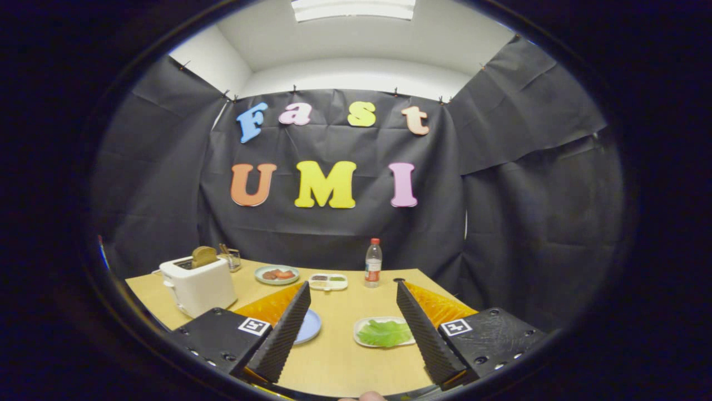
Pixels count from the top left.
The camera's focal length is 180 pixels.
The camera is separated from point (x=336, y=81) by 107 cm.
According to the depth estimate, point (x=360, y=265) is 100 cm from the camera.
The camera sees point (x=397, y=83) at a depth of 108 cm.
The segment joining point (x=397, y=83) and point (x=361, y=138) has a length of 68 cm.
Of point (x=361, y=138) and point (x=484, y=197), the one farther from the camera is point (x=361, y=138).
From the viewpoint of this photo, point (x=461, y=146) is 99 cm away.
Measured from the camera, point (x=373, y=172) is 106 cm away.
